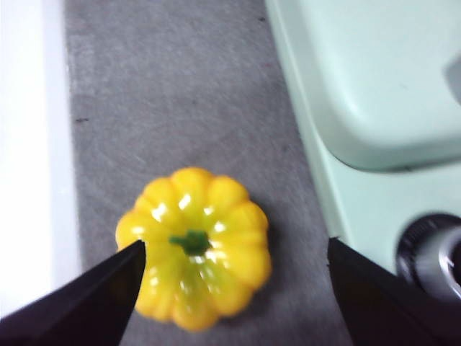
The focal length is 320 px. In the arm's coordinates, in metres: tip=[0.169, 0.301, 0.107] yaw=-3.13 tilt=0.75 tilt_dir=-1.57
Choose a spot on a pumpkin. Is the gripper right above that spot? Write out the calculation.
Pumpkin: pixel (193, 245)
Where the gripper would land: (236, 260)
Offset right in the picture: about -0.021 m
Offset up in the picture: about 0.006 m
Picture right, in the arm's axes = (cos(yaw), sin(yaw)) = (cos(-3.13), sin(-3.13)) = (-1.000, -0.012)
Picture up, in the arm's axes = (-sin(yaw), cos(yaw)) = (0.012, -1.000)
Move = offset right * picture right + offset up * picture up = -0.021 * (-1.000, -0.012) + 0.006 * (0.012, -1.000) = (0.021, -0.006) m
New position = tip + move = (0.169, 0.301) + (0.021, -0.006) = (0.190, 0.295) m
Length of the move = sqrt(0.021^2 + (-0.006)^2) = 0.022 m
Lined up (within 0.02 m)? 0.022 >= 0.02, so no
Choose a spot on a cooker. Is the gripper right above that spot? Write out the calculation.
Cooker: pixel (430, 256)
Where the gripper would land: (236, 260)
Offset right in the picture: about 0.082 m
Offset up in the picture: about 0.001 m
Picture right, in the arm's axes = (cos(yaw), sin(yaw)) = (cos(-3.13), sin(-3.13)) = (-1.000, -0.012)
Picture up, in the arm's axes = (-sin(yaw), cos(yaw)) = (0.012, -1.000)
Move = offset right * picture right + offset up * picture up = 0.082 * (-1.000, -0.012) + 0.001 * (0.012, -1.000) = (-0.082, -0.002) m
New position = tip + move = (0.169, 0.301) + (-0.082, -0.002) = (0.087, 0.299) m
Length of the move = sqrt((-0.082)^2 + (-0.002)^2) = 0.082 m
Lined up (within 0.02 m)? 0.082 >= 0.02, so no
